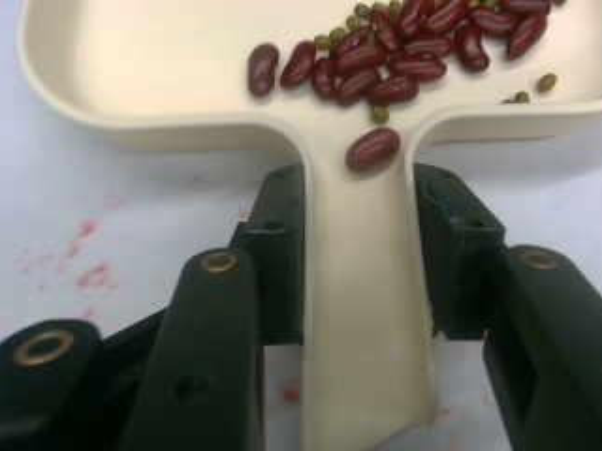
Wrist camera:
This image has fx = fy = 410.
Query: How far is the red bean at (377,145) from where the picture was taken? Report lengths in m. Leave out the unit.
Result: 0.103
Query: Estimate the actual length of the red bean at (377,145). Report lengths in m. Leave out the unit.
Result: 0.015
